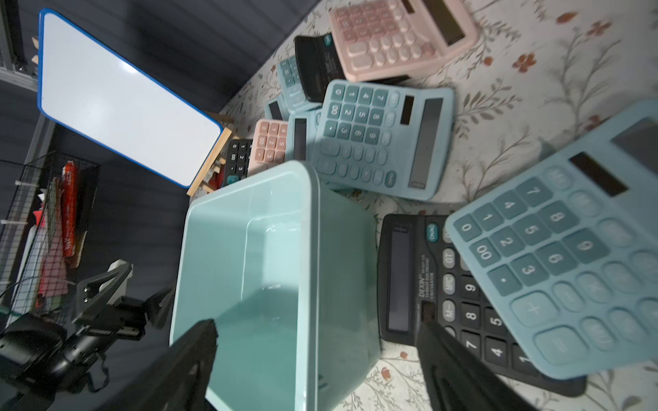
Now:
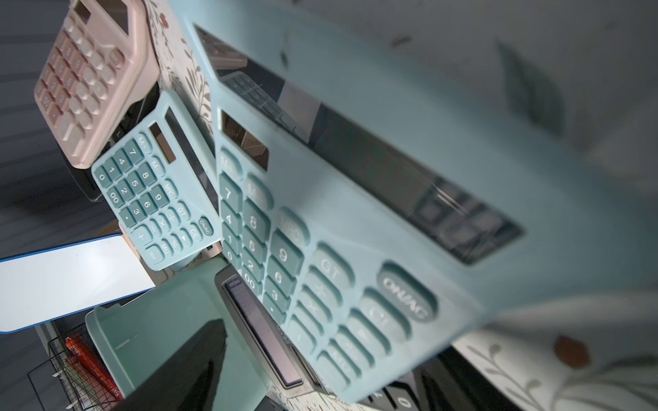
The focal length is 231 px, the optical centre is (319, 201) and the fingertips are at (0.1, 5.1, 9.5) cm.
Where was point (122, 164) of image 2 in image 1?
[363, 97]
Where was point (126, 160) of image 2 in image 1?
[369, 97]
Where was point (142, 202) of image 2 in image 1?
[353, 129]
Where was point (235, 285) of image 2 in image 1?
[400, 232]
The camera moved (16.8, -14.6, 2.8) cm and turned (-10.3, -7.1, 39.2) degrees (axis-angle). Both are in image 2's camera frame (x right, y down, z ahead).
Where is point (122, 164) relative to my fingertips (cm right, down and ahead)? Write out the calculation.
Same point in image 1: (363, 97)
Lens distortion: small
With the camera's turn undone = (363, 97) rotated by (10.3, 7.1, -39.2) degrees = (297, 28)
Parallax in x = 297 - 122 = 175 px
Pixels from centre = 297 - 319 = -22 px
Depth = (focal length * move right - pixels from centre * move ahead) / parallax = (231 * 16.8 - (-22) * 2.8) / 175 = (3880.8 - (-61.6)) / 175 = 3942.4 / 175 = 22.5 cm
Right of the camera ~ -19.1 cm
Down from the camera ~ -3.3 cm
Offset = (right, down, depth) - fingertips = (-19.1, -3.3, 22.5) - (0.1, 5.1, 9.5) = (-19.2, -8.4, 13.0) cm
Between the fingers? no
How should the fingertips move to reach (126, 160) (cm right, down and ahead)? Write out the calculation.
Same point in image 1: (369, 97)
Lens distortion: small
With the camera's turn undone = (369, 97) rotated by (10.3, 7.1, -39.2) degrees = (302, 23)
Parallax in x = 302 - 126 = 176 px
Pixels from centre = 302 - 319 = -17 px
Depth = (focal length * move right - pixels from centre * move ahead) / parallax = (231 * 16.8 - (-17) * 2.8) / 176 = (3880.8 - (-47.6)) / 176 = 3928.4 / 176 = 22.3 cm
Right of the camera ~ -18.6 cm
Down from the camera ~ -3.6 cm
Offset = (right, down, depth) - fingertips = (-18.6, -3.6, 22.3) - (0.1, 5.1, 9.5) = (-18.7, -8.7, 12.8) cm
Between the fingers? no
